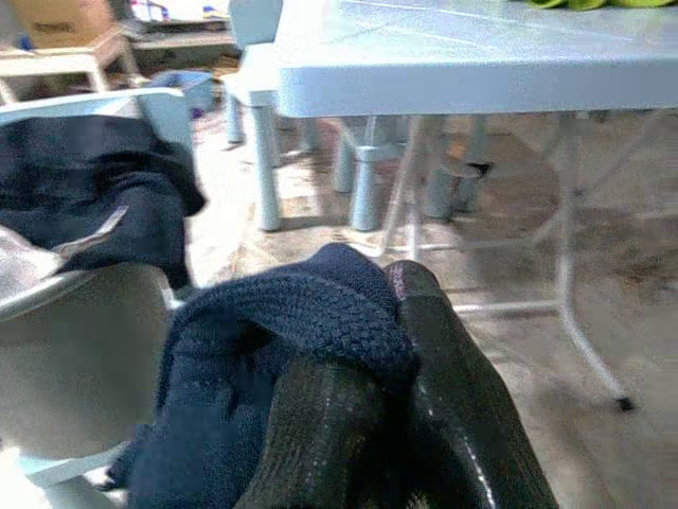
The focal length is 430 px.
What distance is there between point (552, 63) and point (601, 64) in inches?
1.40

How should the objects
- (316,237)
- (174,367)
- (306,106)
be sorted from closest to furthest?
1. (174,367)
2. (306,106)
3. (316,237)

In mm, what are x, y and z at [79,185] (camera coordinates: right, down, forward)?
(-296, -75, 483)

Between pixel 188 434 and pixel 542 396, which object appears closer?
pixel 188 434

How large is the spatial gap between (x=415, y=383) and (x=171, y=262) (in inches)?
15.68

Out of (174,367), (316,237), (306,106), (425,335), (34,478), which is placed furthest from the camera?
(316,237)

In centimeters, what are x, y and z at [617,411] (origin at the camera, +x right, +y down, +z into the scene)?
(57.1, 33.1, 87.9)

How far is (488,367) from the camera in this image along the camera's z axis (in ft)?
0.22

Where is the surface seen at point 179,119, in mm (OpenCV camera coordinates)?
(-230, -189, 610)

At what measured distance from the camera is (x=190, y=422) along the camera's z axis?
0.08m

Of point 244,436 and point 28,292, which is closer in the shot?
point 244,436

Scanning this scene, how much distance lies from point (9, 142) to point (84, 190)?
10.3cm

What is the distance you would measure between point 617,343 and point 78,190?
111.7 centimetres

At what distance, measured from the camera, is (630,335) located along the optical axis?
1016 mm

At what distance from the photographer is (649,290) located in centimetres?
112.7

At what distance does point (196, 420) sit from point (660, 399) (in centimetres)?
110.9

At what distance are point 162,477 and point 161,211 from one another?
402 mm

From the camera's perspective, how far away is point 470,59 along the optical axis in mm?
303

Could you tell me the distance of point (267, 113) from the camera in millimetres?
1181

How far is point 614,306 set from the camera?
3.563 ft

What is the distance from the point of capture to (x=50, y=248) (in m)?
0.45

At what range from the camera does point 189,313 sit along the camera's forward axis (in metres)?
0.09
